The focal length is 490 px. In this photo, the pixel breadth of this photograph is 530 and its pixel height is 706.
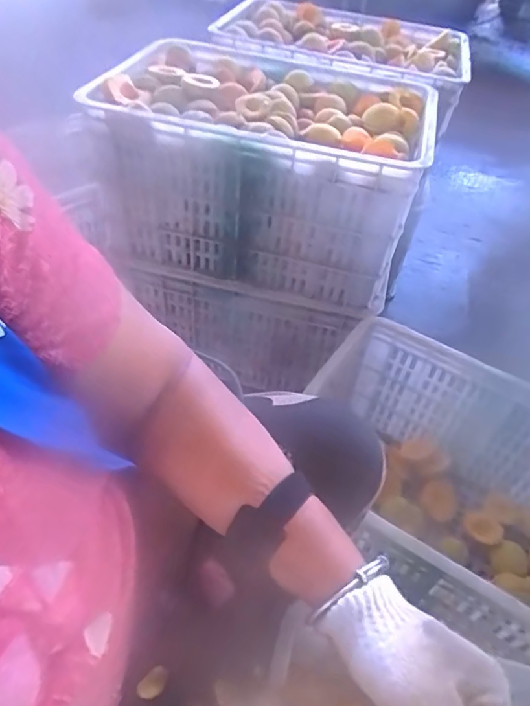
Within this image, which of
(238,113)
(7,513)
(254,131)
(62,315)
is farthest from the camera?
(238,113)

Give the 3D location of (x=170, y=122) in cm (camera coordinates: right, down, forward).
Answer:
(-13.3, -32.4, 68.4)

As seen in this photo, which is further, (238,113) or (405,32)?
(405,32)

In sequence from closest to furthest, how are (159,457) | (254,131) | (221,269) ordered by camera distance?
(159,457), (254,131), (221,269)

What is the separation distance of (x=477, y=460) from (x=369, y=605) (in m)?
0.678

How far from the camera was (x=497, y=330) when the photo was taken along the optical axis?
135.3 centimetres

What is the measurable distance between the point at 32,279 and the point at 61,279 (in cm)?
1.6

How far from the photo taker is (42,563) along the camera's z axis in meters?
0.240

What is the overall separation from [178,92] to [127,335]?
0.591 metres

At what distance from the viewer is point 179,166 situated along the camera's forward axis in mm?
725

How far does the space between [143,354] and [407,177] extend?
0.467m

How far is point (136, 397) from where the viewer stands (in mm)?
353

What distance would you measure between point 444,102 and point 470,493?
754mm

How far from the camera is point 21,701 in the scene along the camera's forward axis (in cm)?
21.3

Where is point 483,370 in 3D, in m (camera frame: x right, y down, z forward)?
(0.346, 0.028, 0.770)

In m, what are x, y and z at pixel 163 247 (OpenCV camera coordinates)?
(-0.174, -0.181, 0.836)

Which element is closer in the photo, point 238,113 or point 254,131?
point 254,131

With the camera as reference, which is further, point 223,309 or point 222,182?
point 223,309

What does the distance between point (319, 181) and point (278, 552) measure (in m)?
0.518

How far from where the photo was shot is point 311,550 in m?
0.323

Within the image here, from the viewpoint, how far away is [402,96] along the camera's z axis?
2.709 feet

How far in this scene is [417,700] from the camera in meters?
0.252

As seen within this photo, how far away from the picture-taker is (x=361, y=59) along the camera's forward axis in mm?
905
